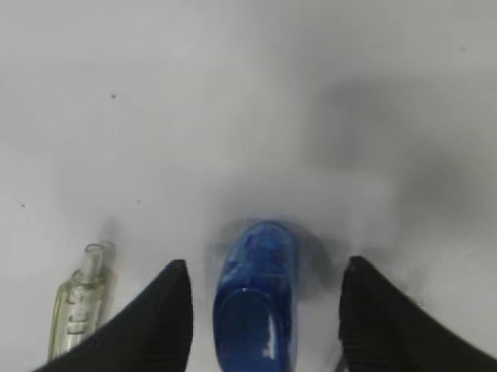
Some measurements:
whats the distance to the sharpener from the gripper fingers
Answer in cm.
Approximately 2.7 cm.
